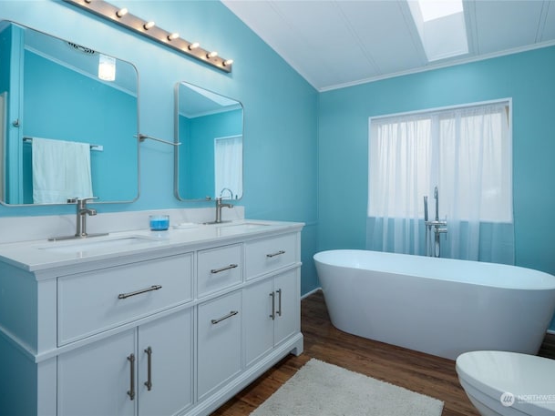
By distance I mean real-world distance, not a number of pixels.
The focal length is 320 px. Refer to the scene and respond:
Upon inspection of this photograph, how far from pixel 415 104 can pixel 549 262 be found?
1.81 m

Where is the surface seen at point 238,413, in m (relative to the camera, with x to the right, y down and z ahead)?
(-0.20, 1.06, 1.66)

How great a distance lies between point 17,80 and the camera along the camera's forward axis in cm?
140

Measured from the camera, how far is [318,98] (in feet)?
12.5

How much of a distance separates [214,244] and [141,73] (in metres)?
1.14

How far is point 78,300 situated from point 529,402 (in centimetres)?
159

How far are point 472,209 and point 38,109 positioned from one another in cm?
322

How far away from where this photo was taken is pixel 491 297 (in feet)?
6.70

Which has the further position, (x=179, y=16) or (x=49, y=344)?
(x=179, y=16)

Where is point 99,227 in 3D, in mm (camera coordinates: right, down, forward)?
(-922, 99, 1680)

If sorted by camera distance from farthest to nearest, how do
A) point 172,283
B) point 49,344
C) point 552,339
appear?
point 552,339
point 172,283
point 49,344

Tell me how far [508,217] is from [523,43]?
4.74 ft

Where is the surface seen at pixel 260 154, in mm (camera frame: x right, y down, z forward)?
(-154, -480, 2886)

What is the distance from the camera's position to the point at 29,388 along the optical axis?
1023mm

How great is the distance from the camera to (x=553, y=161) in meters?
2.61

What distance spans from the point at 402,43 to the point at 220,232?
235 centimetres

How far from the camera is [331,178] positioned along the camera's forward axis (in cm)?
374

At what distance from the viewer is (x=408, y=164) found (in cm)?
324

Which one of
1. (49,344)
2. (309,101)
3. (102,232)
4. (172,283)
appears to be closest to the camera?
(49,344)

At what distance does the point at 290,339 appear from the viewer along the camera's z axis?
7.23 ft

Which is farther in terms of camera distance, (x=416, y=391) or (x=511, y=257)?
(x=511, y=257)

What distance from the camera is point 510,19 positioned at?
7.89 ft

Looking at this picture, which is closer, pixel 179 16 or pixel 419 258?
pixel 179 16
